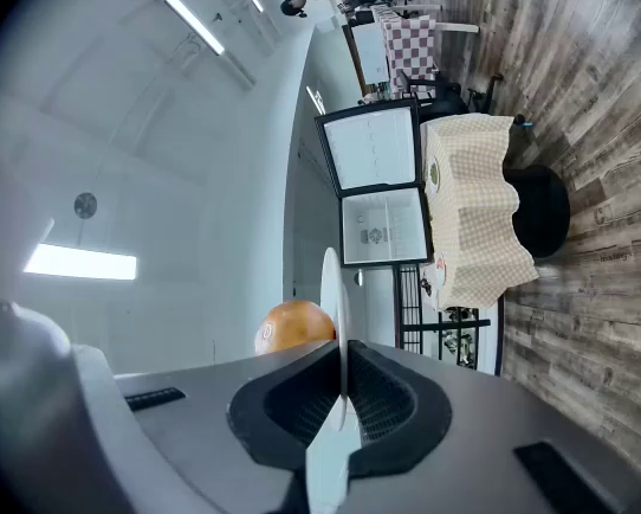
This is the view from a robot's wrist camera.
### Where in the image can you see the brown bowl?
no brown bowl in view

